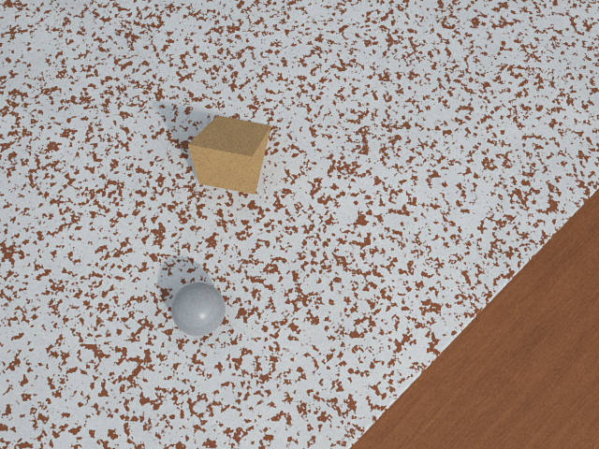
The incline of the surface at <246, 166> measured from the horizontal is 90°.
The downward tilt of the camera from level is 70°.
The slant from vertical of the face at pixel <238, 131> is 42°.
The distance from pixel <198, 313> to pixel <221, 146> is 13.2 cm.
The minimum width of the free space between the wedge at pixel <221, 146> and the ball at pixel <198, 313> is 9.2 cm.
